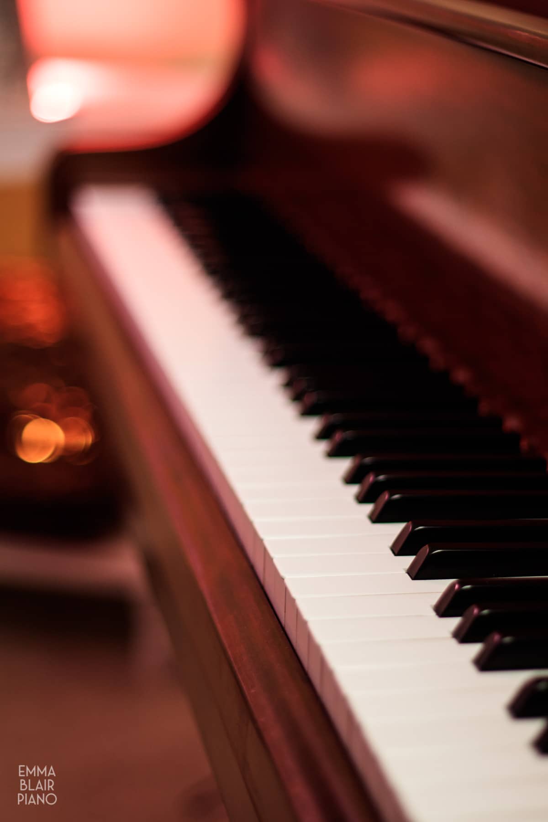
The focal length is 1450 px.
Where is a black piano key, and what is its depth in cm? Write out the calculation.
Position in the image: (441, 464)
Endpoints: (347, 469), (545, 461)
Size in the image = sqrt((545 - 347)^2 + (469 - 461)^2) = 198 px
Actual size: about 7.6 cm
Depth = focal length * actual size / size in the image = 1450 * 7.6 / 198 = 55.7 cm
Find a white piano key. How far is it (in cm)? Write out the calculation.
Position in the image: (361, 585)
Endpoints: (287, 587), (445, 583)
Size in the image = sqrt((445 - 287)^2 + (587 - 583)^2) = 158 px
Actual size: about 5.3 cm
Depth = focal length * actual size / size in the image = 1450 * 5.3 / 158 = 48.6 cm
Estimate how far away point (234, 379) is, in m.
0.657
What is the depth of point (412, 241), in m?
0.708
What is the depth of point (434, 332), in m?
0.687
